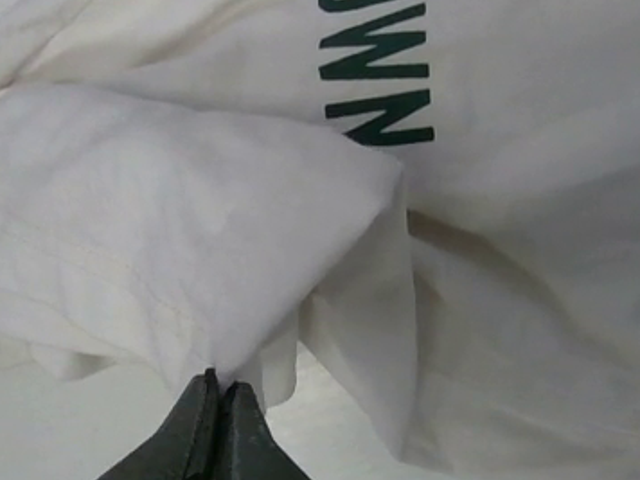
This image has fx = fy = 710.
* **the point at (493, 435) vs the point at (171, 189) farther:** The point at (493, 435).
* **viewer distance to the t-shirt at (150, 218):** 17.9 centimetres.
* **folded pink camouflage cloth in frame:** No.
